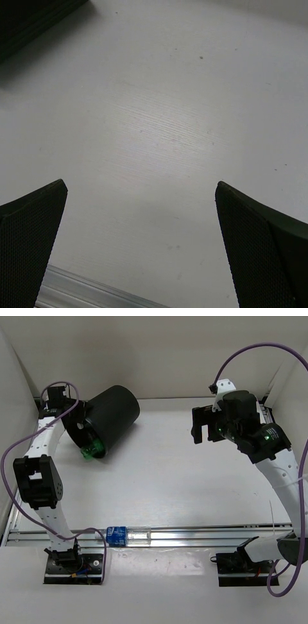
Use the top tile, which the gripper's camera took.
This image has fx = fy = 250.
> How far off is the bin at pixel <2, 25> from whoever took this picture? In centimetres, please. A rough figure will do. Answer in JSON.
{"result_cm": 41}
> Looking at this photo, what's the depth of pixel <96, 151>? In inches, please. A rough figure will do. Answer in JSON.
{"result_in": 19}
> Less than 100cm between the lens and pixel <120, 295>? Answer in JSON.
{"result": true}
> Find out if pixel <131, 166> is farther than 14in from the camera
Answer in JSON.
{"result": true}
